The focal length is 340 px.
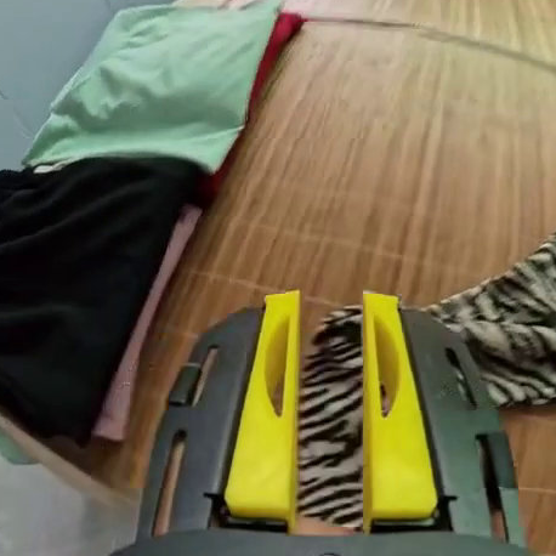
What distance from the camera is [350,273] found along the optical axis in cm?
25.6

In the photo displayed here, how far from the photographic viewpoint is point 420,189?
0.908 ft

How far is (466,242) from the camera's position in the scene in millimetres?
254

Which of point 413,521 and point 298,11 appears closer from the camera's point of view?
point 413,521

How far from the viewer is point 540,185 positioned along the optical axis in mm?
267

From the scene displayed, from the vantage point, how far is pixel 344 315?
24.2 centimetres

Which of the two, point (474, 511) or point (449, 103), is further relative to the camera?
point (449, 103)

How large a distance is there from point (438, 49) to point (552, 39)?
0.264 meters

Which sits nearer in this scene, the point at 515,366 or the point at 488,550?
the point at 488,550

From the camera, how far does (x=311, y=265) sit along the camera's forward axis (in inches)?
10.38

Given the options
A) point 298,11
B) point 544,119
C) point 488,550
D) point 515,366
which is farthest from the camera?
point 298,11

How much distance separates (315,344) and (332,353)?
1.5 cm

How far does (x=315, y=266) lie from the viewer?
0.862 ft

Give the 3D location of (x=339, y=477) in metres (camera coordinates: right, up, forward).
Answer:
(0.039, -0.138, 0.210)

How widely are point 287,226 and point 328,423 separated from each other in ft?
0.510

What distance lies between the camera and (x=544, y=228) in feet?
0.817

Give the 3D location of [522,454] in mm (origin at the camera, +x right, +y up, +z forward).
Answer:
(174, -127, 184)

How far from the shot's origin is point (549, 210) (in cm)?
25.5

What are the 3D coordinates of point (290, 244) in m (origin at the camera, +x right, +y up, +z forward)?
(0.010, 0.027, 0.273)

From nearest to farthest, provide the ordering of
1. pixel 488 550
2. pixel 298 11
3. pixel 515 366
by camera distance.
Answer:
pixel 488 550, pixel 515 366, pixel 298 11

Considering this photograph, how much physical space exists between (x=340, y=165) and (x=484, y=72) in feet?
0.838

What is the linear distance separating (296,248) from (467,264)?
139 mm

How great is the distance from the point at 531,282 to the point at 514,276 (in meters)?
0.019
